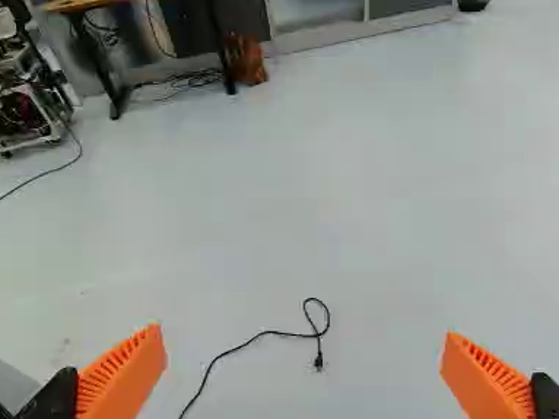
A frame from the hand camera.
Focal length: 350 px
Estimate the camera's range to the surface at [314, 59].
10.7 feet
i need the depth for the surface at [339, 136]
7.2 feet
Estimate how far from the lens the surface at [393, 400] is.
3.2 feet
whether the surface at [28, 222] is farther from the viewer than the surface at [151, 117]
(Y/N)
N
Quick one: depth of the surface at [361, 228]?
5.1 feet
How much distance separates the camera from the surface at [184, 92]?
10.1 feet
